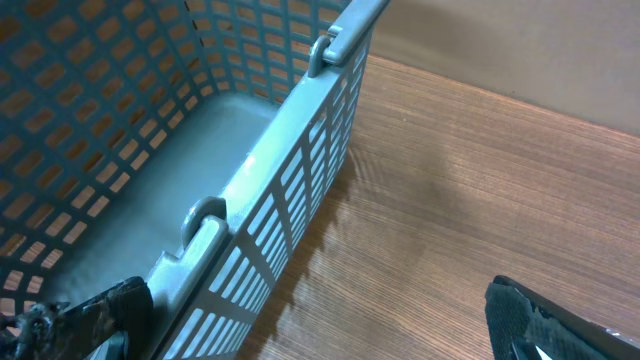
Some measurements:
<question>The basket near (176, 129): left or right of the hand?
a) right b) left</question>
<answer>b)</answer>
<question>How far is the basket near (176, 129) beyond where the jaws currently end, along the gripper axis?
a) 20.6 centimeters b) 37.3 centimeters</question>
<answer>b)</answer>
